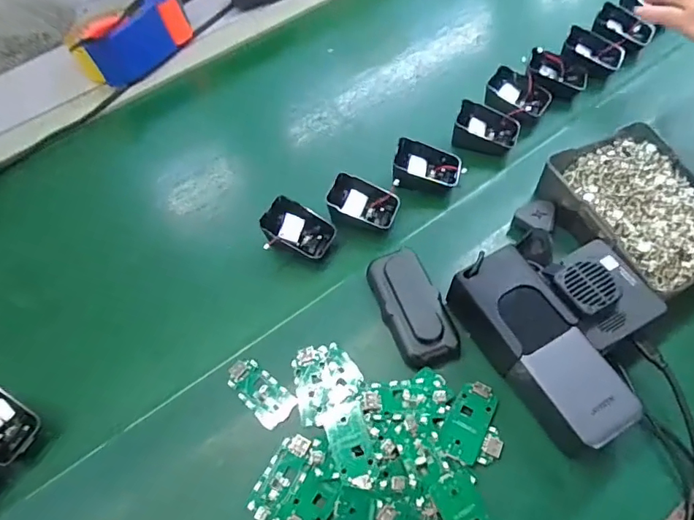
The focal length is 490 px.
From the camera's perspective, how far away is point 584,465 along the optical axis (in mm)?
364

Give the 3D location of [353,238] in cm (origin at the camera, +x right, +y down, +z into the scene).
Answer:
(0.7, -2.2, 49.4)

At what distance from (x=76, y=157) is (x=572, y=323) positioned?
2.214 ft

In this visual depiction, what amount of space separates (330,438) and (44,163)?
1.752 feet

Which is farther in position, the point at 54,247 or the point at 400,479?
the point at 54,247

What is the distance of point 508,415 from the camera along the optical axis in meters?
0.39

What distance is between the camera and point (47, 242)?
0.71 m

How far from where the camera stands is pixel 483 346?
1.366 ft

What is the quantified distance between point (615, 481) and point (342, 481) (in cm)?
19.8

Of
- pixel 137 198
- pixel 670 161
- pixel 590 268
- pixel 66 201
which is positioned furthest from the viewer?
pixel 137 198

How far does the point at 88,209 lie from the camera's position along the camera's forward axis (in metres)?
0.79

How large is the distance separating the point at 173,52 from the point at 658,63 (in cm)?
64.7

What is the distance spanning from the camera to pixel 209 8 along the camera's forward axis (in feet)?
2.54

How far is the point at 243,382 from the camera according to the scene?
16.22 inches

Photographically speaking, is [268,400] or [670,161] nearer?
[268,400]

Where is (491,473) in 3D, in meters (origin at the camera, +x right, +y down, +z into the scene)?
(0.107, 0.159, 0.366)

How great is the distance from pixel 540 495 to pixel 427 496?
0.08 meters

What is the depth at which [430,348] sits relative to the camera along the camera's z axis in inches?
16.01

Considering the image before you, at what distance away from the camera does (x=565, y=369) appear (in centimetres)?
35.5

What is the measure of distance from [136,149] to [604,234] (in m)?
0.66

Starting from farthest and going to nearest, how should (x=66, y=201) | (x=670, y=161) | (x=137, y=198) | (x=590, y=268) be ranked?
1. (x=137, y=198)
2. (x=66, y=201)
3. (x=670, y=161)
4. (x=590, y=268)

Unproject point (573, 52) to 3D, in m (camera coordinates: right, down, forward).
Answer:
(0.268, -0.245, 0.582)

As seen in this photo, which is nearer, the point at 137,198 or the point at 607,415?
the point at 607,415
